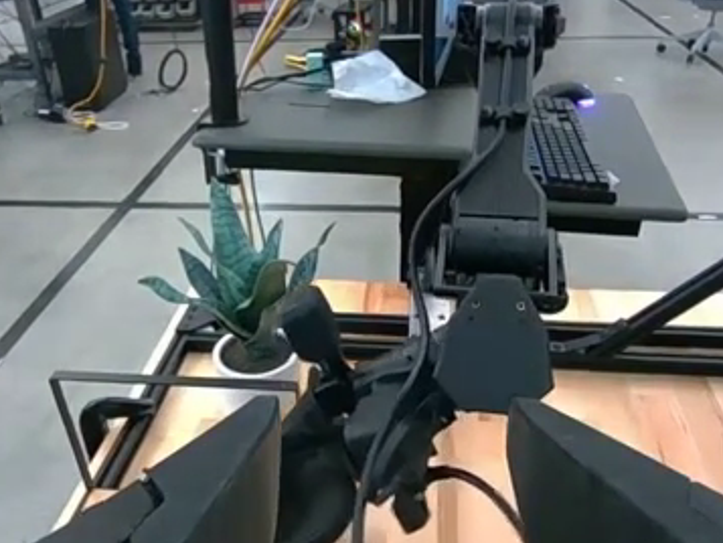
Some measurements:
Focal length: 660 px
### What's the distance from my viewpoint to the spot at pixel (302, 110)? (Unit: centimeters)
Depth: 114.6cm.

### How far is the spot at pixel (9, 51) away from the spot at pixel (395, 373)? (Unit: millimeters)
Estimated: 4474mm.

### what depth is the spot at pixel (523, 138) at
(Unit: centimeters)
About 47.2cm from the camera.

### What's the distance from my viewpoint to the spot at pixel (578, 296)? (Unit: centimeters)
It's 90.7cm away.

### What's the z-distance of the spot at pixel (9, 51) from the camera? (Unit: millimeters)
4041mm from the camera.

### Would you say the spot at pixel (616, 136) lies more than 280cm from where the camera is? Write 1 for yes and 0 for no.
0

